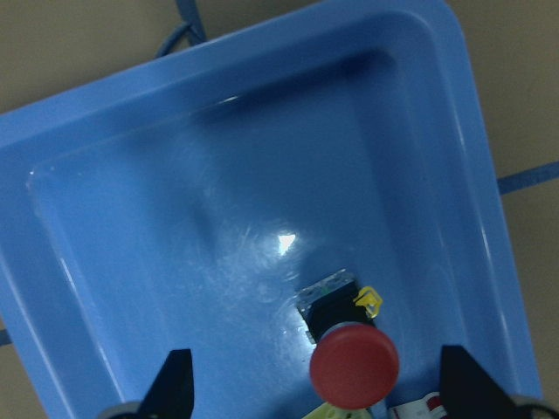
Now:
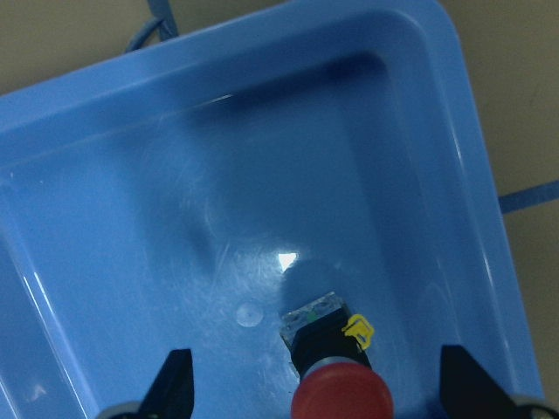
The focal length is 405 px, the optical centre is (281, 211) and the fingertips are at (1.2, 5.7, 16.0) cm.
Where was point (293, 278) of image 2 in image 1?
[307, 258]
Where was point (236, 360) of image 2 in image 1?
[255, 333]
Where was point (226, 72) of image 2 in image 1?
[240, 75]
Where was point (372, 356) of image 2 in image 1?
[380, 324]
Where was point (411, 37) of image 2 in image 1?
[419, 34]
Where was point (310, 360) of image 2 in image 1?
[325, 325]
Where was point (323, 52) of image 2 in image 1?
[335, 51]
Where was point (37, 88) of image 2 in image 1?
[66, 94]
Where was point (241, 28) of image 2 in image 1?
[256, 34]
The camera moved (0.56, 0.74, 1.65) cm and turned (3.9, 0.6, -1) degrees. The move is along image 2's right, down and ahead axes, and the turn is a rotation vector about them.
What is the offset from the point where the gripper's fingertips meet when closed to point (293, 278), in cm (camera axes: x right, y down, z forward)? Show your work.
Match in image 1: (307, 258)
Lens distortion: small
Corrected for the turn = (307, 258) rotated by (-3.9, -0.6, 1) degrees = (302, 287)
Parallax in x = 302 − 293 = 9 px, too small to triangulate
Estimated depth ≈ 21.5 cm
Right of the camera = (x − centre x) × depth ÷ focal length = (293 − 281) × 21.5 ÷ 405 = 0.6 cm
Down from the camera = (y − centre y) × depth ÷ focal length = (278 − 211) × 21.5 ÷ 405 = 3.6 cm
Offset = (right, down, depth) − fingertips = (0.6, 3.6, 21.5) − (1.2, 5.7, 16.0) = (-0.6, -2.1, 5.5) cm
Between the fingers? no
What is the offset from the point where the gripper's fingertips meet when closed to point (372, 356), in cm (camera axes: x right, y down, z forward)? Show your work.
Match in image 1: (380, 324)
Lens distortion: small
Corrected for the turn = (380, 324) rotated by (-3.9, -0.6, 1) degrees = (375, 356)
Parallax in x = 375 − 372 = 3 px, too small to triangulate
Estimated depth ≈ 22.2 cm
Right of the camera = (x − centre x) × depth ÷ focal length = (372 − 281) × 22.2 ÷ 405 = 5.0 cm
Down from the camera = (y − centre y) × depth ÷ focal length = (356 − 211) × 22.2 ÷ 405 = 7.9 cm
Offset = (right, down, depth) − fingertips = (5.0, 7.9, 22.2) − (1.2, 5.7, 16.0) = (3.8, 2.2, 6.2) cm
Between the fingers? no
